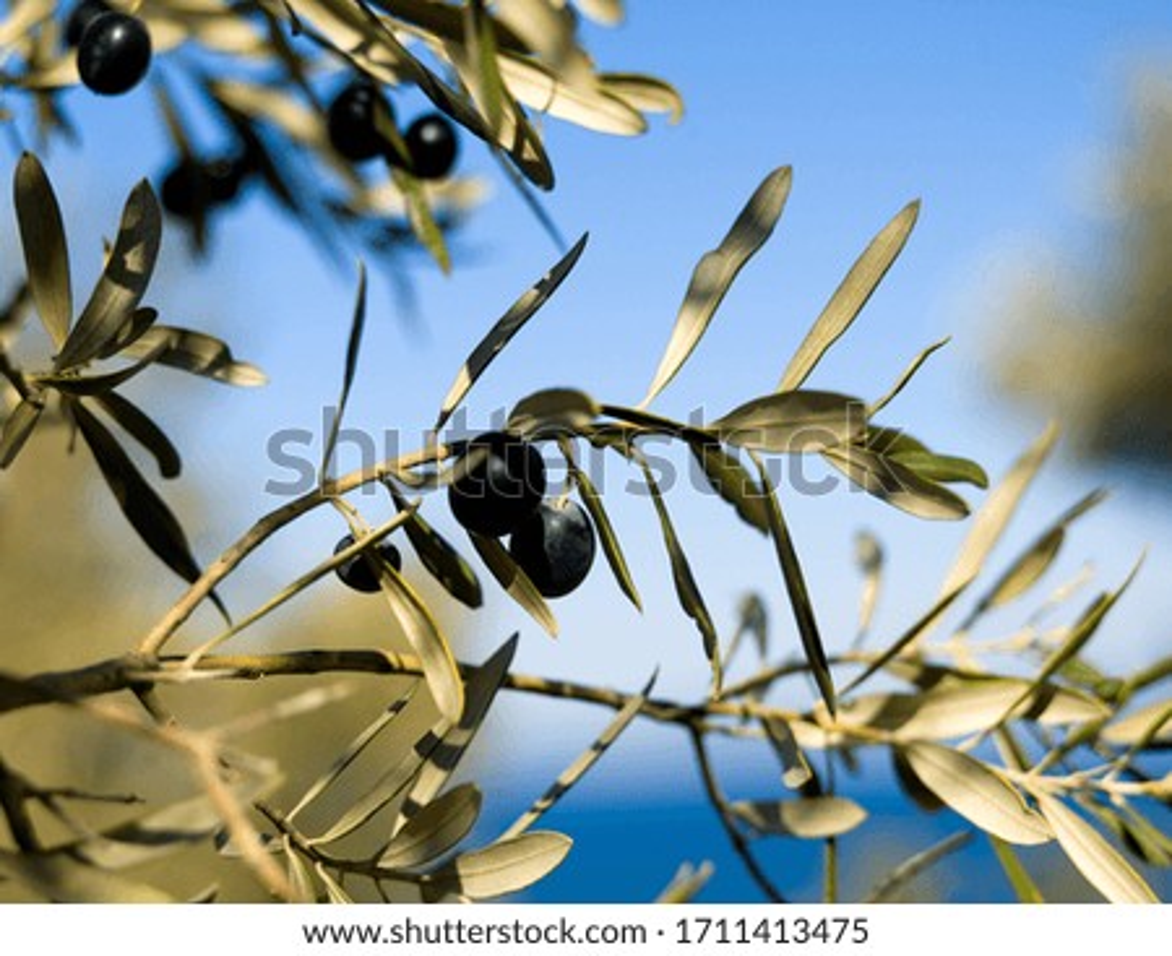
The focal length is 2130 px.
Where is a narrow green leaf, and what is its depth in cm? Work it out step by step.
Pixel: (798, 592)
Edge pixels: (756, 457), (832, 712)
Apparent size = sqrt((832 - 756)^2 + (712 - 457)^2) = 266 px
True size ≈ 4.8 cm
Distance = focal length * true size / apparent size = 2130 * 4.8 / 266 = 38.4 cm
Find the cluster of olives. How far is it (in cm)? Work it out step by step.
Pixel: (503, 514)
Edge pixels: (339, 543), (584, 514)
Apparent size = sqrt((584 - 339)^2 + (543 - 514)^2) = 247 px
True size ≈ 4.6 cm
Distance = focal length * true size / apparent size = 2130 * 4.6 / 247 = 39.7 cm
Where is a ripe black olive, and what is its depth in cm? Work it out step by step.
Pixel: (498, 485)
Edge pixels: (470, 530), (524, 441)
Apparent size = sqrt((524 - 470)^2 + (530 - 441)^2) = 104 px
True size ≈ 1.9 cm
Distance = focal length * true size / apparent size = 2130 * 1.9 / 104 = 38.9 cm
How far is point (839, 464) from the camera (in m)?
0.399
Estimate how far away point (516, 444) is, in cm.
38.0
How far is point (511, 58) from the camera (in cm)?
43.8
